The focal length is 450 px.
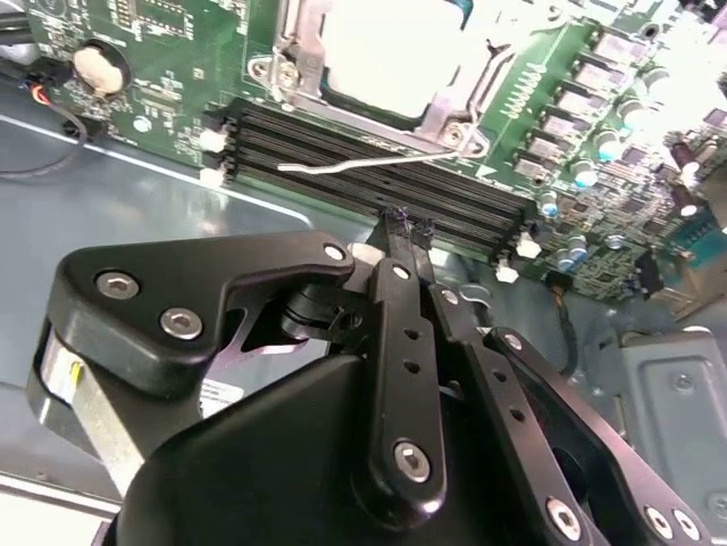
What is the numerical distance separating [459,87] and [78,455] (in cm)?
17.7

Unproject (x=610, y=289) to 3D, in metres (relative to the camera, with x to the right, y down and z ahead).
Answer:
(0.132, 0.010, 0.238)

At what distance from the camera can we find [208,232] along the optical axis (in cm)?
20.6

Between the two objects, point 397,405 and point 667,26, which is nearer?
point 397,405

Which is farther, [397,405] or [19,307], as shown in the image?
[19,307]

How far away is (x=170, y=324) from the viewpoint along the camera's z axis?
0.070 meters

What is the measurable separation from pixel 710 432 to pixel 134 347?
0.619 ft

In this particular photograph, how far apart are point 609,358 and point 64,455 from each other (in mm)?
213

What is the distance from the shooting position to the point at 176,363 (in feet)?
0.217

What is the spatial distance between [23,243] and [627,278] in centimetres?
27.6

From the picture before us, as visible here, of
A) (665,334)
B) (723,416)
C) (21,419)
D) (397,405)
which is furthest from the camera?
(665,334)

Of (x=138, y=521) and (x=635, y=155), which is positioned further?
(x=635, y=155)

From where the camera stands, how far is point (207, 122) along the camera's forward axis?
0.601ft

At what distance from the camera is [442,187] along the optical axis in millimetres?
205

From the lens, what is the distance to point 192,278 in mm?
81

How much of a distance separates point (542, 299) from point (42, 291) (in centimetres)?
22.7

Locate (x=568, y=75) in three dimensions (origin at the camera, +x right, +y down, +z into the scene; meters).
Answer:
(0.074, -0.070, 0.160)

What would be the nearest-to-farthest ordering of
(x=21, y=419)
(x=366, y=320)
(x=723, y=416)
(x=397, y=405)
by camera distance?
(x=397, y=405) → (x=366, y=320) → (x=21, y=419) → (x=723, y=416)

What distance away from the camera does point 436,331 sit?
110 mm

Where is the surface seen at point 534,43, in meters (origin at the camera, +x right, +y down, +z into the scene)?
(0.060, -0.078, 0.154)

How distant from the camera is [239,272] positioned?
0.291 ft

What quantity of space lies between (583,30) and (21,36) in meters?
0.231

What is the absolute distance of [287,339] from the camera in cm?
10.9
